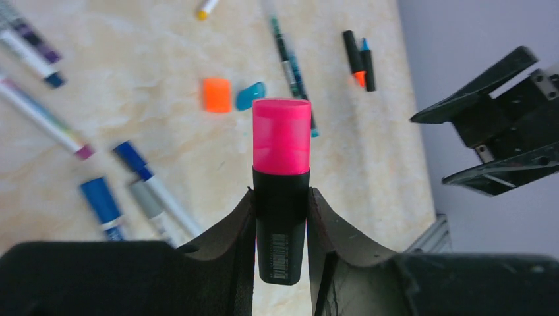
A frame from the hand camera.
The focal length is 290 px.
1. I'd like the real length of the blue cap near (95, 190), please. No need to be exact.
approx. 3 cm
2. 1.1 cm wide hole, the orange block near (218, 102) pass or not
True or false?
false
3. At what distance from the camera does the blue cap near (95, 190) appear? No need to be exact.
approx. 19 cm
